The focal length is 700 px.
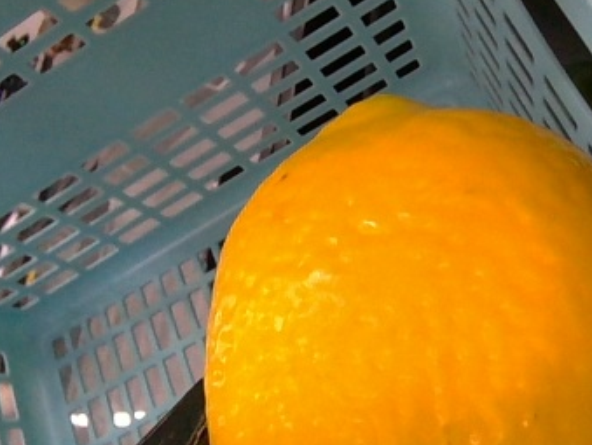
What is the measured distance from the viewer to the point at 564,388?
6.3 cm

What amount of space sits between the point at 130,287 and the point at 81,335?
0.041 metres

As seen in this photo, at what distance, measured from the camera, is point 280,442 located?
71 mm

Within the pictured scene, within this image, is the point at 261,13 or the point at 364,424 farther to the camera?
the point at 261,13

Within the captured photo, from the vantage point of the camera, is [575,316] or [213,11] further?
[213,11]

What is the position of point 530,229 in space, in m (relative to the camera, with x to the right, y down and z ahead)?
(0.024, 0.001, 0.068)

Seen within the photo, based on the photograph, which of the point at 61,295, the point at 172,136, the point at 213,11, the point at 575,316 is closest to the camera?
the point at 575,316

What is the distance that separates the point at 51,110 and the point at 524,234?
0.896ft

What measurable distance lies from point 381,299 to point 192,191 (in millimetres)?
316

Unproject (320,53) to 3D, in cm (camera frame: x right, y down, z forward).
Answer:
(1.2, -8.1, 33.5)

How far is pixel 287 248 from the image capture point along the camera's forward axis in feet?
0.252

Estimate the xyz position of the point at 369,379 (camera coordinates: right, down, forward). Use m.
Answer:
(0.007, 0.015, 0.067)

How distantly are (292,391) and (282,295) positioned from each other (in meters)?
0.010

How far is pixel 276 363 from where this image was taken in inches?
2.85

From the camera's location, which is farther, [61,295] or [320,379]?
[61,295]

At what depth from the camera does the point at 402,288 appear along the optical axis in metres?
0.068

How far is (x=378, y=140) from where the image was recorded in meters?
0.079

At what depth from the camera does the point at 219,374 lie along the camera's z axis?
0.260 ft

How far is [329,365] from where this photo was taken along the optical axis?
69 mm

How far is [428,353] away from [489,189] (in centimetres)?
1.9

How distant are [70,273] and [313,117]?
0.541 ft

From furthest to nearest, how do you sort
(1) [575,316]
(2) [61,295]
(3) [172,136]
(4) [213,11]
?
(2) [61,295] → (3) [172,136] → (4) [213,11] → (1) [575,316]

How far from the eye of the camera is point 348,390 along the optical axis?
6.8 centimetres
